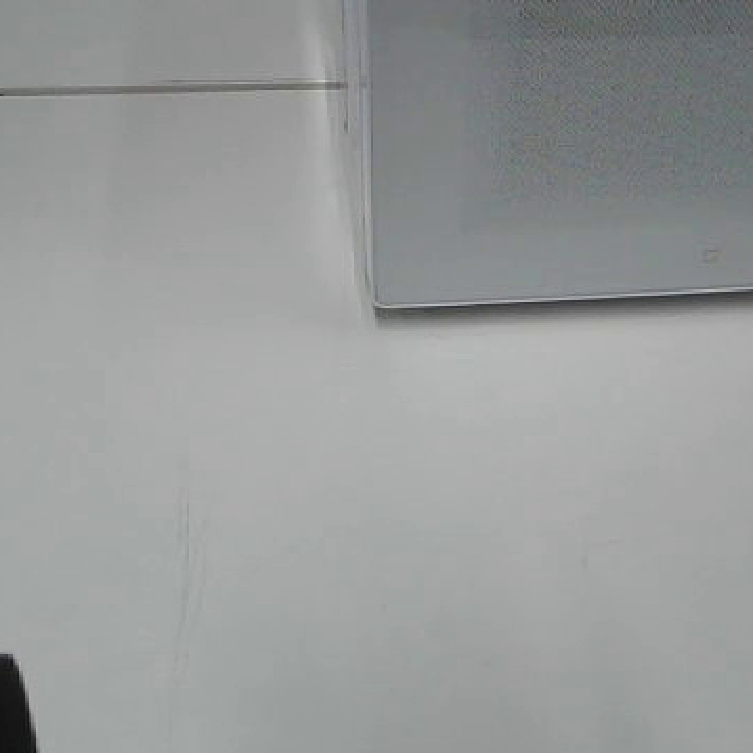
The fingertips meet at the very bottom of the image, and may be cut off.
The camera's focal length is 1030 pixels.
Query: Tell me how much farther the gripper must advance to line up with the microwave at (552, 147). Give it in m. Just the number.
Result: 0.389
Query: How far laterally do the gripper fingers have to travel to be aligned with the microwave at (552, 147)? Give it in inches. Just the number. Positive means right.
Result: 2.0
